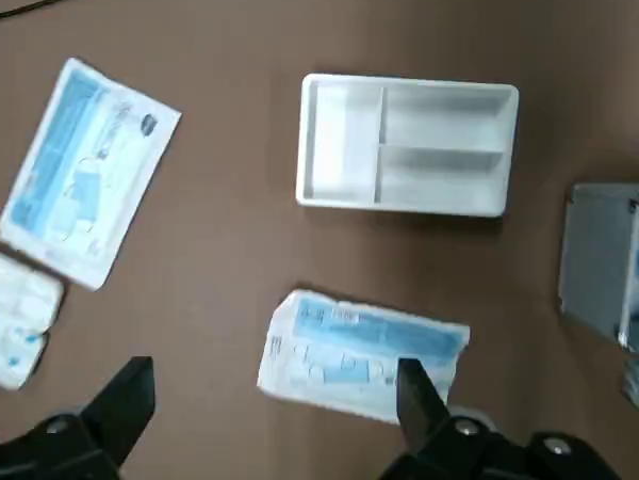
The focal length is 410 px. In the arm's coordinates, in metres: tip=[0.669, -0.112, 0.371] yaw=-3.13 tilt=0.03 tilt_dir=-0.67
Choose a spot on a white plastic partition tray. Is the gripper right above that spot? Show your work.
White plastic partition tray: at (398, 144)
Where the gripper would land: (304, 239)
Gap right in the picture ≈ 0.111 m
Gap up in the picture ≈ 0.115 m
Picture right, in the arm's axes = (cos(yaw), sin(yaw)) = (cos(-3.13), sin(-3.13)) = (-1.000, -0.012)
Picture up, in the arm's axes = (-sin(yaw), cos(yaw)) = (0.012, -1.000)
Move = gap right × picture right + gap up × picture up = 0.111 × (-1.000, -0.012) + 0.115 × (0.012, -1.000) = (-0.110, -0.116) m
New position = tip + move = (0.669, -0.112) + (-0.110, -0.116) = (0.559, -0.228) m
Distance to move = √((-0.110)² + (-0.116)²) = 0.160 m
Lined up (within 0.02 m)? 0.160 ≥ 0.02, so no
